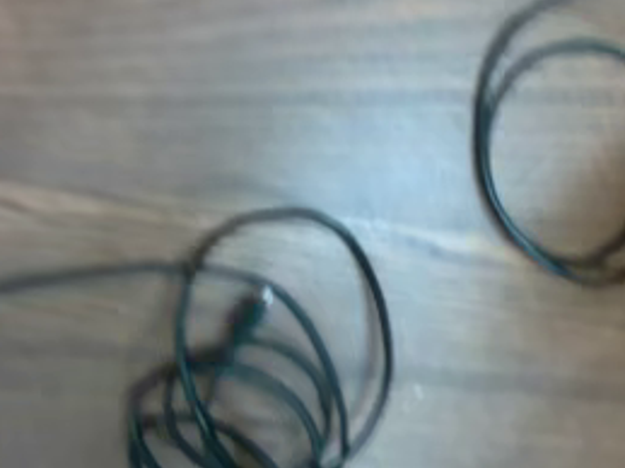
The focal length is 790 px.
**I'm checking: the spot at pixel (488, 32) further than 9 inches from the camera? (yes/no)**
Yes

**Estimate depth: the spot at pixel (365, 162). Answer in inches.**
~15.9 inches

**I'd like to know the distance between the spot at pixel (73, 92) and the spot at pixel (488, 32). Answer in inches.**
~8.2 inches

